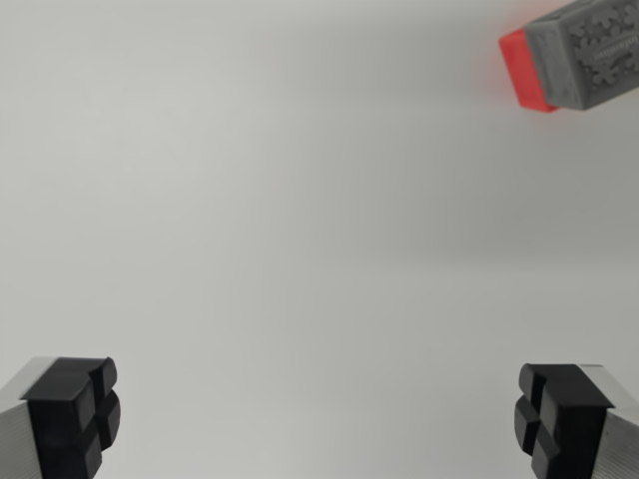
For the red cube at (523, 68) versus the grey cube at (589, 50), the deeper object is the red cube.
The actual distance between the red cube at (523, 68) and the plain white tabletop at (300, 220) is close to 8.0 in.
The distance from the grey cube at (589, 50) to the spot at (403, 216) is 7.3 in.
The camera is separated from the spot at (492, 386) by 19.0 in.
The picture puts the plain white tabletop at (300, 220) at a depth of 16.9 in.
